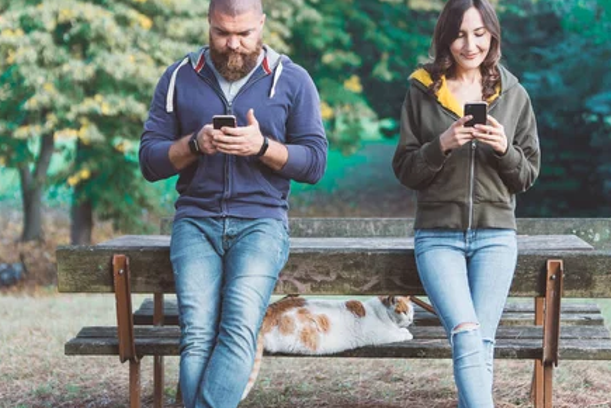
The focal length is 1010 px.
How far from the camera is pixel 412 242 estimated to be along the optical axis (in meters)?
5.07

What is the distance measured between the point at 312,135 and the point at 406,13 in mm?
18145

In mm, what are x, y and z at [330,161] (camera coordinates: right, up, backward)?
(814, 1376, -32463)

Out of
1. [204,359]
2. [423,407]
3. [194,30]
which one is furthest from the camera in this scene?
[194,30]

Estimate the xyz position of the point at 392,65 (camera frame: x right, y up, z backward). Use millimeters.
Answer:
(1946, 3089, -22553)

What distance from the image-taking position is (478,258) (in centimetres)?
410

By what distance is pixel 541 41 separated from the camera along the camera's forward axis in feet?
73.6

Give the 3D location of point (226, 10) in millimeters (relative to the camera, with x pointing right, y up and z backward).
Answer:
(-315, 774, -4082)

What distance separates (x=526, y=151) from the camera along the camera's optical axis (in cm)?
429

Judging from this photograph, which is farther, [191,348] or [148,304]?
[148,304]

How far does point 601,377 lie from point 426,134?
227 centimetres

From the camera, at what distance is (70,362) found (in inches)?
259

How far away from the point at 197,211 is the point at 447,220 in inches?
40.6

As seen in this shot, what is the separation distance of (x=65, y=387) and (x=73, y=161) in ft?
32.5

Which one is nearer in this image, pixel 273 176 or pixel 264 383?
pixel 273 176

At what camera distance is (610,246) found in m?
5.54

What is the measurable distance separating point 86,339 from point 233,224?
89cm

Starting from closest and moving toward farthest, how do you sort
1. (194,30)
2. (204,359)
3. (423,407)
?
1. (204,359)
2. (423,407)
3. (194,30)

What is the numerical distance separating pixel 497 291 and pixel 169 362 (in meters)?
3.39

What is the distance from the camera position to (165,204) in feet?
73.6

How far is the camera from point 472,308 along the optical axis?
13.1 feet

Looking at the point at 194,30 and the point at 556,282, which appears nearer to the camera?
the point at 556,282

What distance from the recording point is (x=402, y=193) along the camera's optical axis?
27.3m
